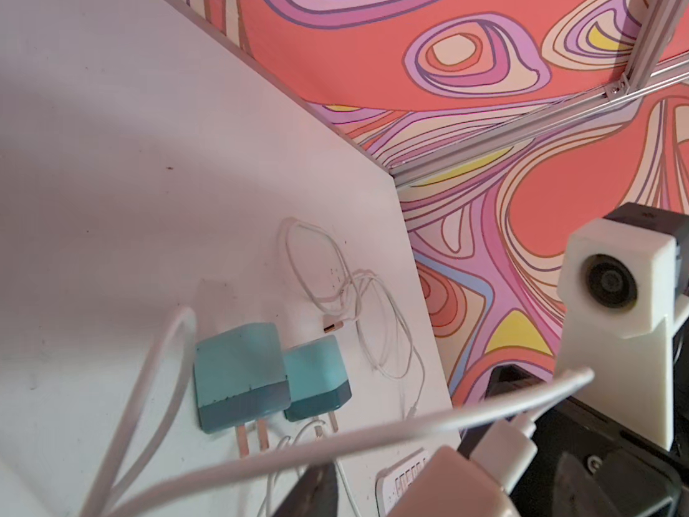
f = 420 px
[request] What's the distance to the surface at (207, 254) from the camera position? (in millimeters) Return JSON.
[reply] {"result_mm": 287}
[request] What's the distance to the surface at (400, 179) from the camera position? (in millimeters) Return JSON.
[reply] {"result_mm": 816}
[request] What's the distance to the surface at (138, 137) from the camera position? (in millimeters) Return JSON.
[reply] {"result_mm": 267}
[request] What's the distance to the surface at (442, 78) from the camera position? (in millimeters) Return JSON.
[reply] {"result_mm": 554}
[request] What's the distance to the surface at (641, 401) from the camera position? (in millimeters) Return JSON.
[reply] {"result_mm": 140}
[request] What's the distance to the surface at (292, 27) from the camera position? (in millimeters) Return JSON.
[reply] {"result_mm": 427}
